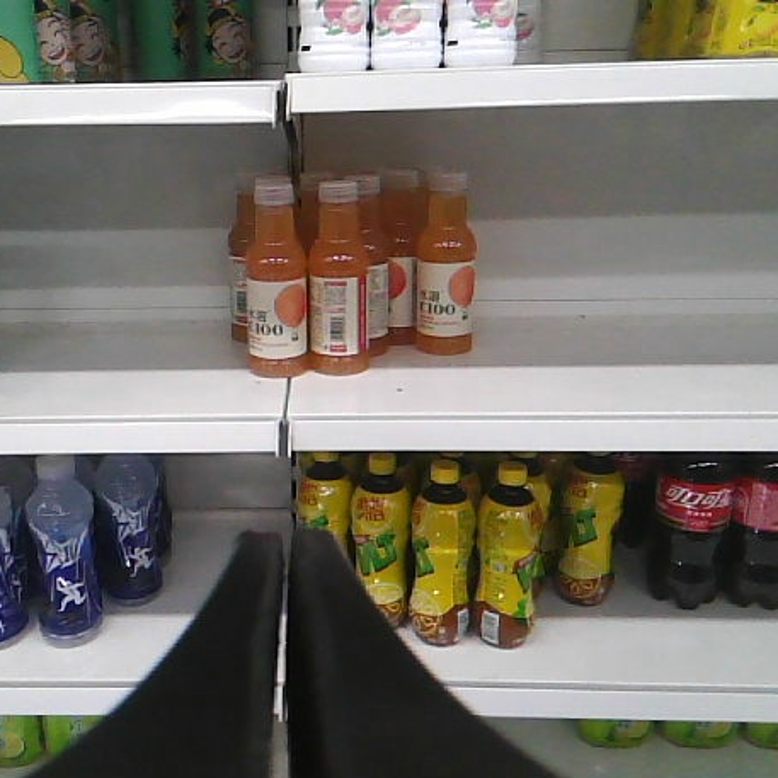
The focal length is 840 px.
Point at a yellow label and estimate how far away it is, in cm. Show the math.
Position in the image: (591, 494)
Opposite edges: (565, 522), (613, 528)
Size in the image = sqrt((613 - 565)^2 + (528 - 522)^2) = 48 px
Real size: about 5.2 cm
Distance = focal length * real size / size in the image = 840 * 5.2 / 48 = 91.0 cm
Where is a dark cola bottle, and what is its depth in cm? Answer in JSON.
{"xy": [693, 492], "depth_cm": 92.6}
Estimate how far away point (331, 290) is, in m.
0.858
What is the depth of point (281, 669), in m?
0.121
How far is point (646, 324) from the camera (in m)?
1.030
